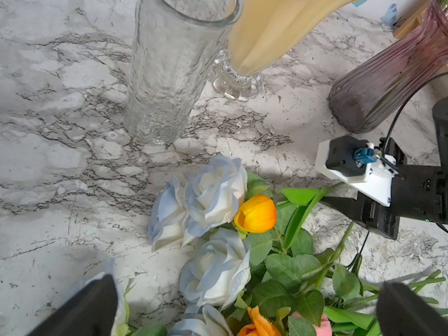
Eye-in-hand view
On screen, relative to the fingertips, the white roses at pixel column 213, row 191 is higher.
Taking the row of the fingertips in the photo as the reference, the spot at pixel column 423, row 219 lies above it.
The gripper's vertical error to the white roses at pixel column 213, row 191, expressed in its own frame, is 68 millimetres down.
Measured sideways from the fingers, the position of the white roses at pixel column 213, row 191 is 28 millimetres left.
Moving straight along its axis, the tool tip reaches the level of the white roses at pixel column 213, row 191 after 140 millimetres.
